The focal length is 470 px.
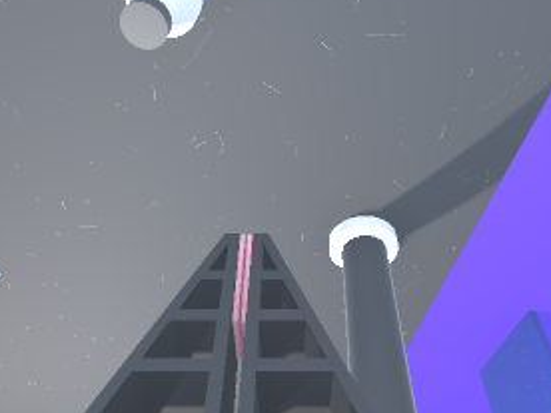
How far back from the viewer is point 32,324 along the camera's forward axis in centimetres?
80.5

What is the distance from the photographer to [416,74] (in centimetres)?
46.8

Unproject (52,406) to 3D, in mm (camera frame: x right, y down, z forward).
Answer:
(-471, 421, 1008)

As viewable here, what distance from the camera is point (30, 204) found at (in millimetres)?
617

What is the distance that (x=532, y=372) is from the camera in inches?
73.33

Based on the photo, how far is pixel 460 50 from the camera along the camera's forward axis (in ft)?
1.47

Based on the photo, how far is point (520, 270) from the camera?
69.96 inches

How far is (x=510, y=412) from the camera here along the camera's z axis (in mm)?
1980

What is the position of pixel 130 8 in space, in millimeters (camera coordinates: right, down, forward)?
(-89, -122, 284)

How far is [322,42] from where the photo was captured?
451mm

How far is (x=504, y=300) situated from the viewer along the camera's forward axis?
190.1 centimetres
